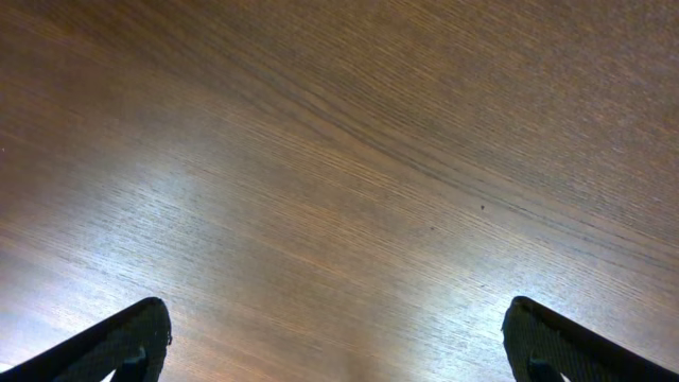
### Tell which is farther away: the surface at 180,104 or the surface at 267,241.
surface at 267,241

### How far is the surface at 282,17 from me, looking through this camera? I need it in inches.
8.4

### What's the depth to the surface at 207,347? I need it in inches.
13.0

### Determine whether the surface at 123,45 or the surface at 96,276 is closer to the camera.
surface at 123,45

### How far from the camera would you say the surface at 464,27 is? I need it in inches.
8.1

